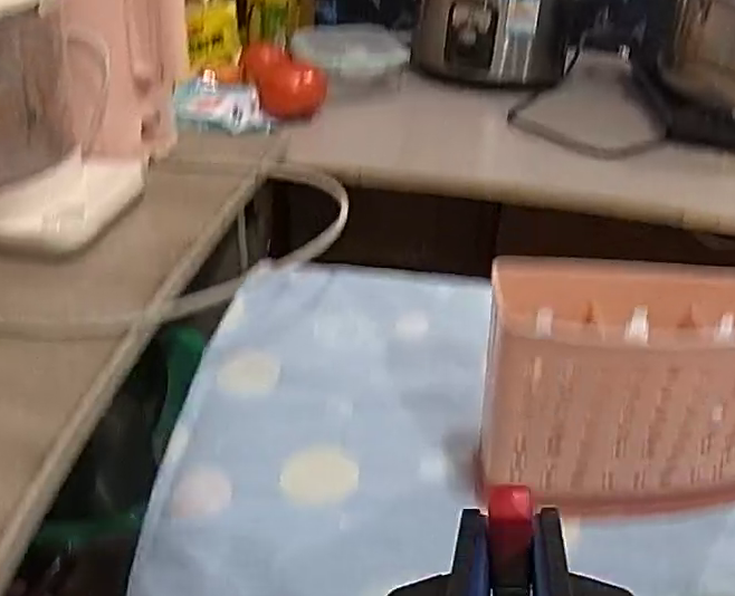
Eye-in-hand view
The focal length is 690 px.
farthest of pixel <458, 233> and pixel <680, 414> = pixel <458, 233>
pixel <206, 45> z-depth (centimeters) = 88.6
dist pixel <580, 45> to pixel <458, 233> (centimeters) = 58.1
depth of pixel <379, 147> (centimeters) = 79.5
